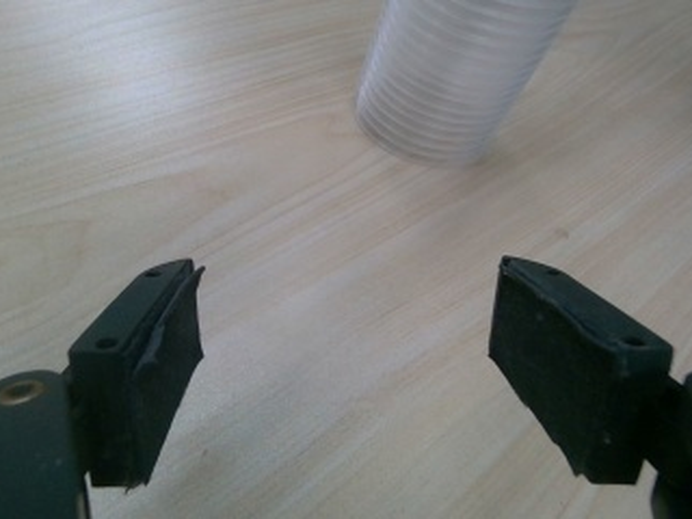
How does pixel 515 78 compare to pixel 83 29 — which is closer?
pixel 515 78

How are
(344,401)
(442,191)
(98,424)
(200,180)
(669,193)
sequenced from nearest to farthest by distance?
(98,424) < (344,401) < (200,180) < (442,191) < (669,193)

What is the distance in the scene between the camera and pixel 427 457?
14.8 centimetres

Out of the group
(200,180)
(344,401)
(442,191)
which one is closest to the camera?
(344,401)

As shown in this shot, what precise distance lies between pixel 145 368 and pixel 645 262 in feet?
0.735

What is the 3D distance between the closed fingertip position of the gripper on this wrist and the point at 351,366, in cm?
5.2

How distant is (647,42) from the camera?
1.158 ft

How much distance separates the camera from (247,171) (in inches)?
7.66

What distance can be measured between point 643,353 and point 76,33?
26.1cm

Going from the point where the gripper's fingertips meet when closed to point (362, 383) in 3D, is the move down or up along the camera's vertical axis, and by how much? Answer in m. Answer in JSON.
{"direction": "down", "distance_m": 0.033}

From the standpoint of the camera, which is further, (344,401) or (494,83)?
(494,83)

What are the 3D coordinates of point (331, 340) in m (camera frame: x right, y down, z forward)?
(-0.005, 0.028, 0.162)

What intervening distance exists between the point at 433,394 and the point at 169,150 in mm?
141

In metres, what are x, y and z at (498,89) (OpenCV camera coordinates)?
(0.061, -0.069, 0.196)

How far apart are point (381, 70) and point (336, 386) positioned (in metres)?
0.133

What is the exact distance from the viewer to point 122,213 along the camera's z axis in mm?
169

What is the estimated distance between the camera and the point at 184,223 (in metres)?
0.173

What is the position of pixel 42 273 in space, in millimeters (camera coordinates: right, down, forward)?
(-102, 5, 148)

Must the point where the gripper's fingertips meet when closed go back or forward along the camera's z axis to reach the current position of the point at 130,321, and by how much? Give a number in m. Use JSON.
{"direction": "back", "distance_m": 0.043}

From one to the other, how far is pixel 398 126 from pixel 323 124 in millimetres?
36

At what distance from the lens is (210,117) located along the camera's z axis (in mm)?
208

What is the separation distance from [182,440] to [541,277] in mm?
105

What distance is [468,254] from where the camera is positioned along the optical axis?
198 mm

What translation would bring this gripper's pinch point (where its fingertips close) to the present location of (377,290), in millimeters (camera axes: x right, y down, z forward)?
(13, 4, 64)

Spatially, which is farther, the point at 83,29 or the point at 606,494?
the point at 83,29

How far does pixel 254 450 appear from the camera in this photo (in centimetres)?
13.5

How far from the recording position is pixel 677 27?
37.9cm
